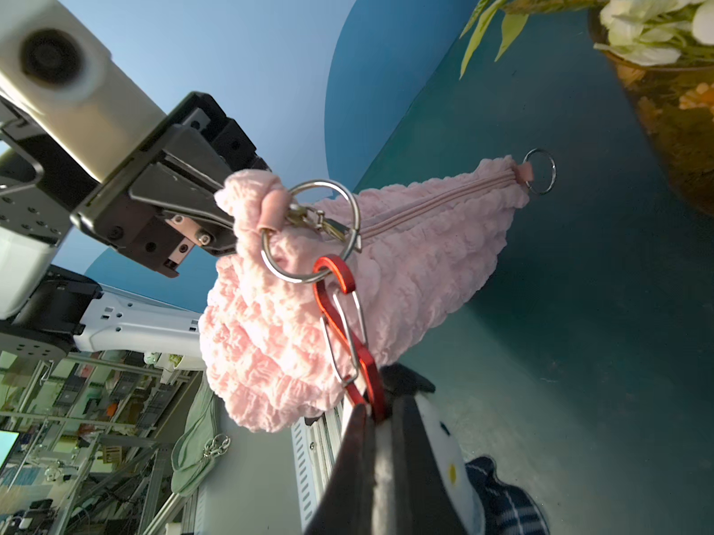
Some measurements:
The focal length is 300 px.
The distance from the camera to the spot at <614, 364> comes out to 24.2 centimetres.
Subtracting the depth of the spot at <243, 250> from that of the spot at <301, 481> gives 34.4 centimetres.
Between the spot at <243, 250> and the spot at <548, 230>, the distance is 32.3 centimetres.
The distance from the camera to the spot at <400, 409> comes out to 8.0 centimetres.
Looking through the camera, the spot at <439, 39> is about 61.7 centimetres away.
Of the spot at <548, 230> and the spot at <76, 57>, the one nearer the lens is the spot at <76, 57>.
The direct distance between the spot at <439, 39> and the spot at <614, 364> works out to 65.3 centimetres.
The spot at <400, 409> lies at a distance from the spot at <76, 57> of about 17.2 centimetres.
